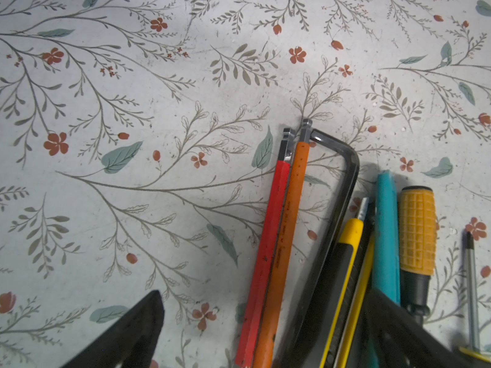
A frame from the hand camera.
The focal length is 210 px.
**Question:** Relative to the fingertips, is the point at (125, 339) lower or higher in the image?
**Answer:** The point at (125, 339) is lower in the image.

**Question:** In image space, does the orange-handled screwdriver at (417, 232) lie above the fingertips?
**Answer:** Yes.

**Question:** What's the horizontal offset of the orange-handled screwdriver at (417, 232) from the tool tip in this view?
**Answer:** Something like 0.11 metres right.

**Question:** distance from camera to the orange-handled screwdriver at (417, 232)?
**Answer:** Somewhere near 0.14 metres.

